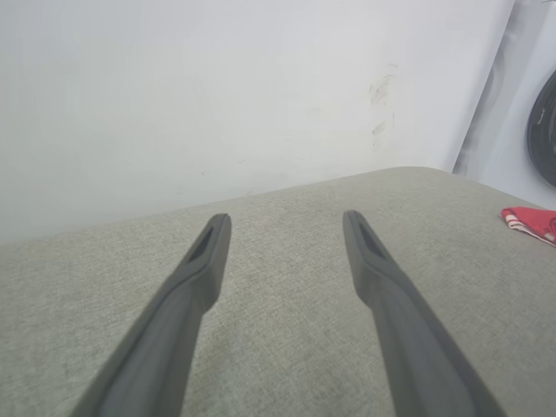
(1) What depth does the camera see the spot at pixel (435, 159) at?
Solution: Approximately 829 millimeters.
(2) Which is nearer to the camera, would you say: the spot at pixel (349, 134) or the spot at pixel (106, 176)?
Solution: The spot at pixel (106, 176).
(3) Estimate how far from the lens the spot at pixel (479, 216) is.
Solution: Approximately 318 millimeters.
